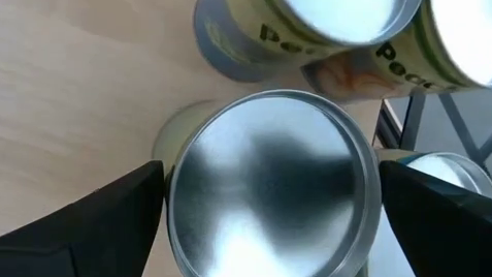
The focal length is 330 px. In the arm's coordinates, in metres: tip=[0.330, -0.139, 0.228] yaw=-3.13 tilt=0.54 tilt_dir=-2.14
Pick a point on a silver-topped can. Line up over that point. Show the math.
Silver-topped can: pixel (273, 190)
Going straight down, the gripper lands at: (267, 170)
Gap right in the image ≈ 0.003 m
Gap up in the image ≈ -0.007 m
Image right, in the arm's axes = (cos(yaw), sin(yaw)) = (cos(-3.13), sin(-3.13)) = (-1.000, -0.012)
Image up, in the arm's axes = (-sin(yaw), cos(yaw)) = (0.012, -1.000)
Move = gap right × image right + gap up × image up = 0.003 × (-1.000, -0.012) + (-0.007) × (0.012, -1.000) = (-0.003, 0.007) m
Goal = tip + move = (0.330, -0.139) + (-0.003, 0.007) = (0.327, -0.132) m
Length of the move = √((-0.003)² + 0.007²) = 0.008 m
Lined up already (within 0.02 m)? 0.008 < 0.02, so yes
